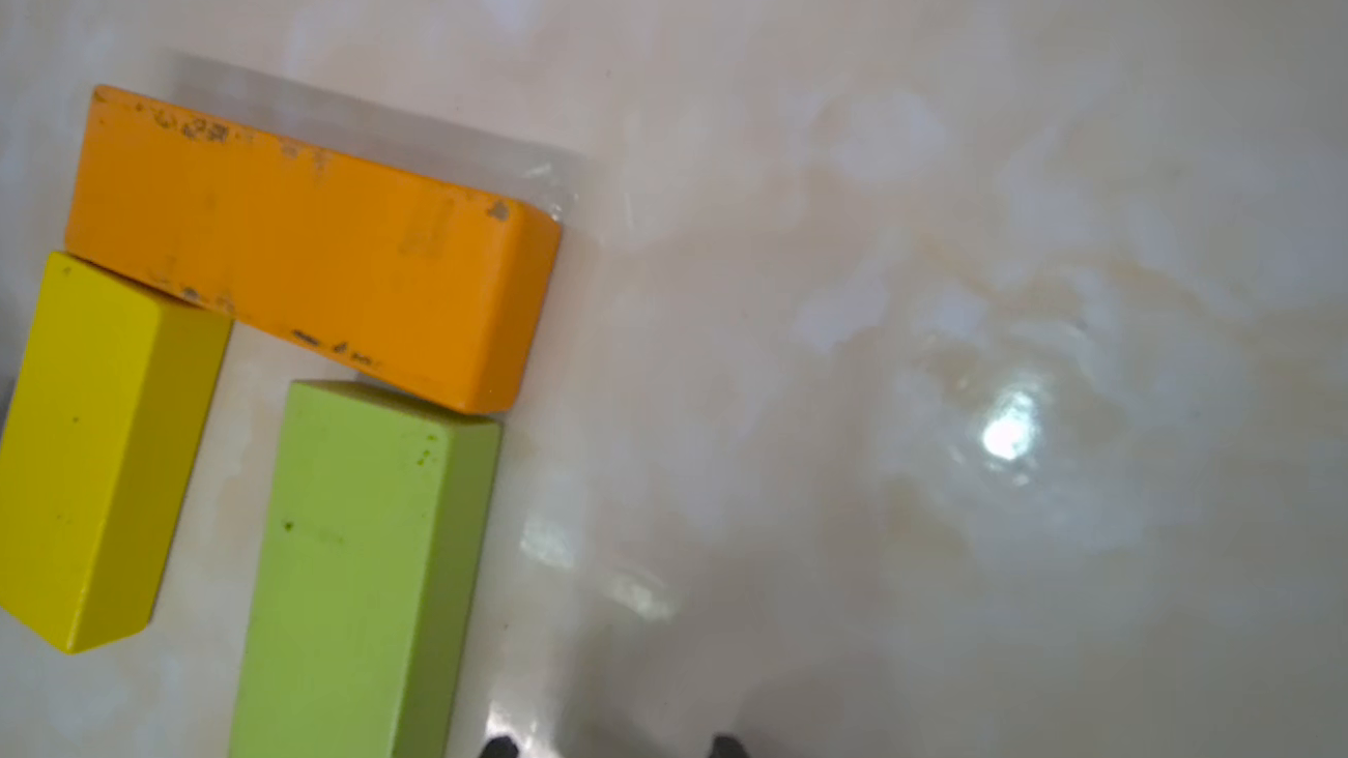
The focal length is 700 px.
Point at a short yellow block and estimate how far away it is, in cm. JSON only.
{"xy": [123, 354], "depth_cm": 11.5}
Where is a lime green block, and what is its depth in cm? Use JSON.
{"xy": [386, 466], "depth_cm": 9.8}
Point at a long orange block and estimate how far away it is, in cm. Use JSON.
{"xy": [393, 268], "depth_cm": 9.9}
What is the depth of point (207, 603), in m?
0.128
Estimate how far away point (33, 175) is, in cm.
14.5
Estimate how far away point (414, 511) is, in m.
0.096
